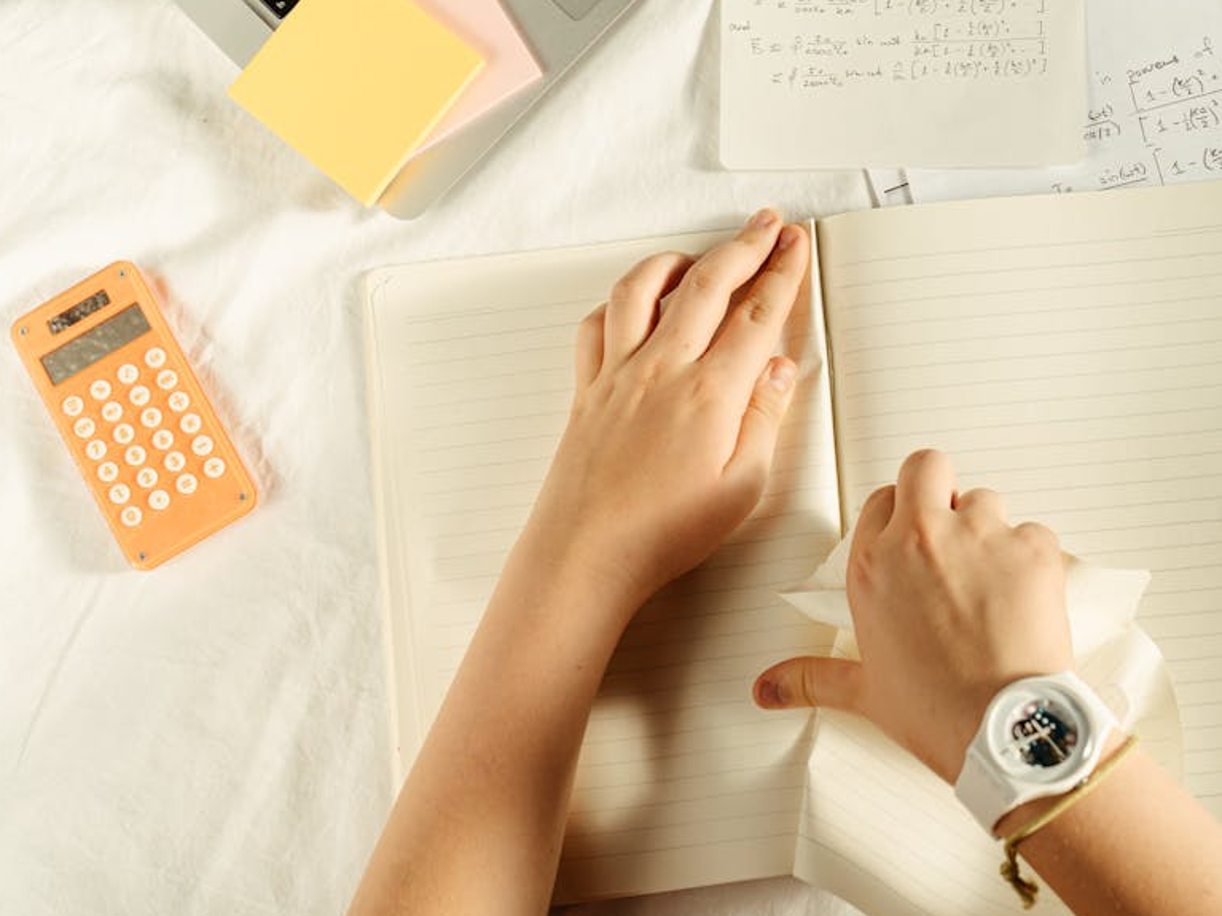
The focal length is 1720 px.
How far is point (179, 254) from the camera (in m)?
0.693
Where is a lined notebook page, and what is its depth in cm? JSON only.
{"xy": [674, 650], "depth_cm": 65.0}
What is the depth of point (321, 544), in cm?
67.6
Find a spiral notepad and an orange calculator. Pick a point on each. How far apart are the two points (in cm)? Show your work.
Spiral notepad: at (902, 43), depth ≈ 68.5 cm
Orange calculator: at (134, 416), depth ≈ 67.8 cm
Difference across the image ≈ 33.7 cm
Depth difference = 68.5 − 67.8 = 0.7 cm
Total distance = √(difference across the image² + depth difference²) = √(33.7² + 0.7²) = 33.7 cm
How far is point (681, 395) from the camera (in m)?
0.639
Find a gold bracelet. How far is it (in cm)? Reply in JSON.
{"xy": [1044, 821], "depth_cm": 54.3}
